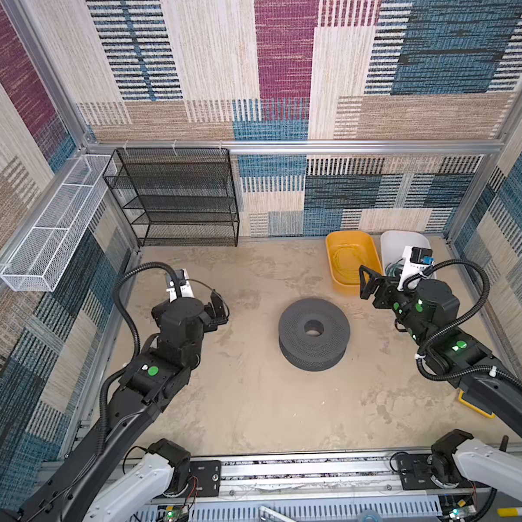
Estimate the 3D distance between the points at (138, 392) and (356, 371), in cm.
61.7
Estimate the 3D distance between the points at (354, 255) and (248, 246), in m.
0.388
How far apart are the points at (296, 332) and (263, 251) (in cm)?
39.9
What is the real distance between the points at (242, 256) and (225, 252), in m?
0.066
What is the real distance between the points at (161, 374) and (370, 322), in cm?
67.9
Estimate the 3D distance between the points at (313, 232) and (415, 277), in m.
0.670
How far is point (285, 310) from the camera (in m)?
0.962
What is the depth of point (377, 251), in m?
1.114
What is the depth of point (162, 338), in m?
0.533
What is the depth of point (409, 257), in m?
0.652
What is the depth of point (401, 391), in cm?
87.2
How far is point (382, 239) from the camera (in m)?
1.155
